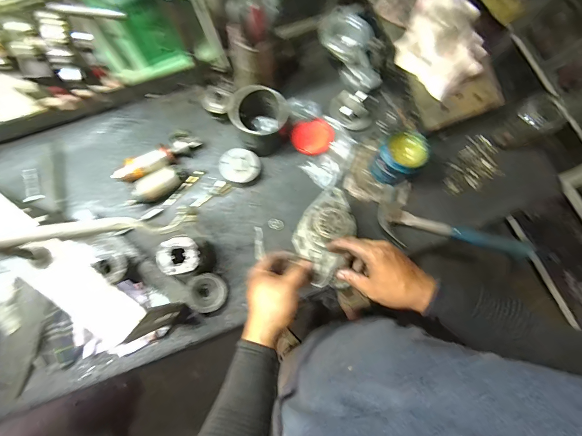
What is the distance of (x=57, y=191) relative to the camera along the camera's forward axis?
70.2 centimetres

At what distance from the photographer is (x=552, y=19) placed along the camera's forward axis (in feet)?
4.09

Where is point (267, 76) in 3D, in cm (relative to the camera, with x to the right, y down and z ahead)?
(-5.0, -29.7, 65.1)

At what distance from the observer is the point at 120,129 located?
75.3 cm

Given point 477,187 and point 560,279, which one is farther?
point 560,279

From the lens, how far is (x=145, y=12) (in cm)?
70.9

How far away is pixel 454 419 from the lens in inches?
9.12

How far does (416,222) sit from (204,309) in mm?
481

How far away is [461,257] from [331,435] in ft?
5.04

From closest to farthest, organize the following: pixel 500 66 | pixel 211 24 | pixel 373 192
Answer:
pixel 211 24, pixel 373 192, pixel 500 66

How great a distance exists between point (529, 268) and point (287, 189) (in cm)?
129.6

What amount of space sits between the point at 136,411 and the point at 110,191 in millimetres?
1146

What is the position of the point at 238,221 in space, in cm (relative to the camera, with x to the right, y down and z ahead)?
(-11.9, 0.8, 70.1)

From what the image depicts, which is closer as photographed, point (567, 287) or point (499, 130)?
point (499, 130)

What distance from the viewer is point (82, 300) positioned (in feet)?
1.24

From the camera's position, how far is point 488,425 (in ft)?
0.71

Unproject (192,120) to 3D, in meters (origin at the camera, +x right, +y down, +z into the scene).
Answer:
(-0.231, -0.230, 0.732)

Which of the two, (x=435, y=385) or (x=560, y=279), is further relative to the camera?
(x=560, y=279)

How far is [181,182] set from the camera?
69.0 centimetres

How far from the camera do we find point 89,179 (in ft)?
2.36

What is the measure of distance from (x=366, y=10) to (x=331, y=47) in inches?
4.78

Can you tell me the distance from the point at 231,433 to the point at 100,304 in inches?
8.75

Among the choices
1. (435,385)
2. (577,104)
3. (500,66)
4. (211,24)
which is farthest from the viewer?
(500,66)
